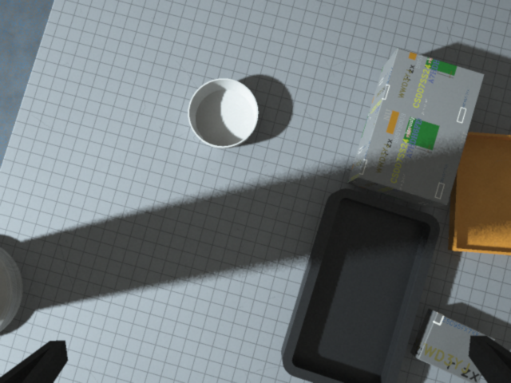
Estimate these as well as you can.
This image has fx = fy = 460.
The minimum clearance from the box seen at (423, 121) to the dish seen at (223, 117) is 9 cm.
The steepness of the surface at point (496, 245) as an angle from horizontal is 0 degrees.
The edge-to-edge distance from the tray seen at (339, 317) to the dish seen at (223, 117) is 9 cm.
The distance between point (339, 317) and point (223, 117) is 20 cm.
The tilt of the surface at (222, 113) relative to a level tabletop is 0 degrees.
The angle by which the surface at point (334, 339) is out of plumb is 90 degrees.
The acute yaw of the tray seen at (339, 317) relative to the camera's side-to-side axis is 72 degrees.
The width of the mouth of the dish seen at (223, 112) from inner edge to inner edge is 6 cm.
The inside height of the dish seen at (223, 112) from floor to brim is 2 cm.
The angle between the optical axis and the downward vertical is 5 degrees.
